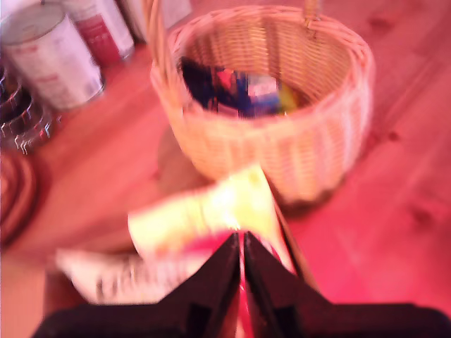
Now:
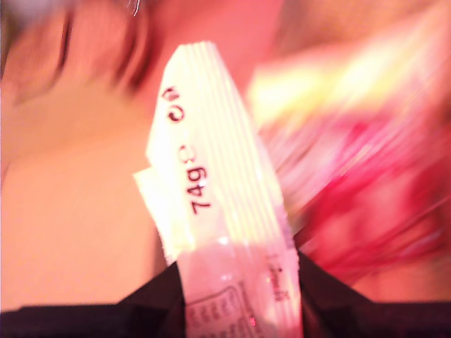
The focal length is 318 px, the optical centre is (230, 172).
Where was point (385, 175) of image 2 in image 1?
hidden
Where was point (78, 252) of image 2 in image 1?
out of view
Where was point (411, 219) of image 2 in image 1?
hidden
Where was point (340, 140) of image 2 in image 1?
hidden
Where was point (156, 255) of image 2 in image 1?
out of view
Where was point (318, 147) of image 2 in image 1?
hidden
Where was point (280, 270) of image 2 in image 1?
moved
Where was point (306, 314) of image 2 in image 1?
on the gripper
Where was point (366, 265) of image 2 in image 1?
out of view
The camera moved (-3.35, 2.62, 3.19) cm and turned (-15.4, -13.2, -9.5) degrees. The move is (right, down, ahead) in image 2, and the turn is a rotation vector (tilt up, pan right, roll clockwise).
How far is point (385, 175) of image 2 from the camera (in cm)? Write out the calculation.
Match in image 1: hidden, so can't triangulate
Depth by eye ~ 22.1 cm
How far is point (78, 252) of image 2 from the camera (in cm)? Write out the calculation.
Match in image 1: out of view, so can't triangulate
Depth by eye ~ 25.3 cm
